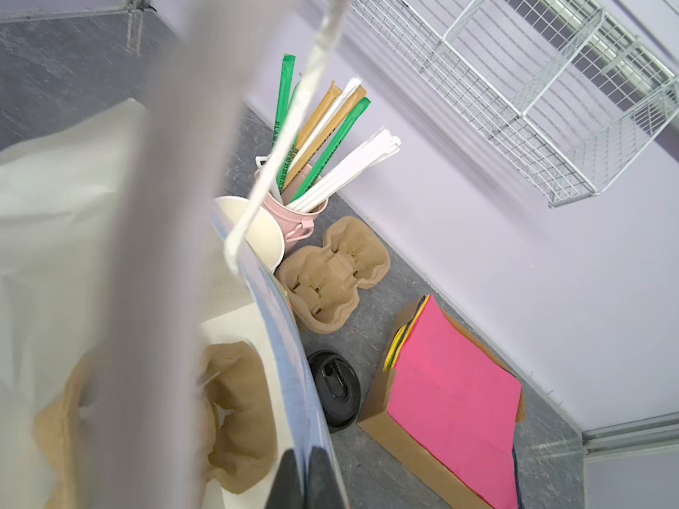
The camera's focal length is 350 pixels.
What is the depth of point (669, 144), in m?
0.432
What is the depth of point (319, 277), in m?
0.496
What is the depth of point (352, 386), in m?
0.438
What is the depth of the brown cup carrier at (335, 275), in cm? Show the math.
Actual size ~ 9.7 cm
Endpoints: (306, 246), (358, 298)
Apparent size = sqrt((358 - 306)**2 + (298 - 246)**2) = 74 px
Depth = focal length * actual size / apparent size = 350 * 9.7 / 74 = 45.9 cm
